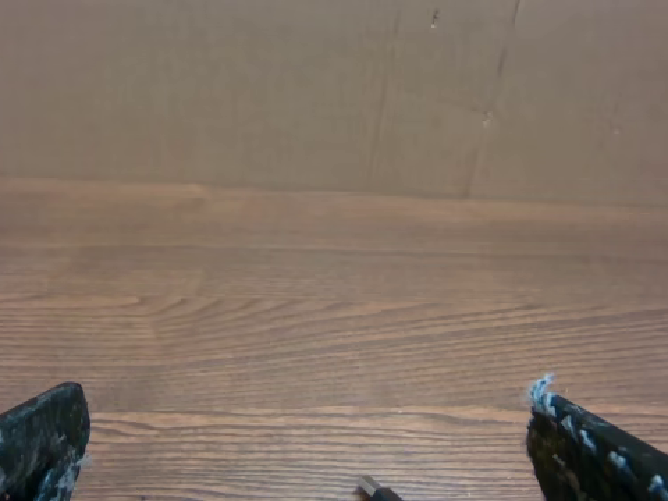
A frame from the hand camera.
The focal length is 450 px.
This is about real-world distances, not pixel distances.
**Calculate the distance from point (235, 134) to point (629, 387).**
491 millimeters.

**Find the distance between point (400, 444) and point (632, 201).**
624 millimeters.

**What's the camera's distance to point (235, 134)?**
578 millimeters.

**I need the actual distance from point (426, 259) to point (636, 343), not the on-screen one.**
202 millimeters.

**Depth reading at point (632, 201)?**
708 millimeters.

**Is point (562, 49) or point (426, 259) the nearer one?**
Point (426, 259).

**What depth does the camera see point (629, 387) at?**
357 millimeters.

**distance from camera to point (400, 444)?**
287 millimeters.

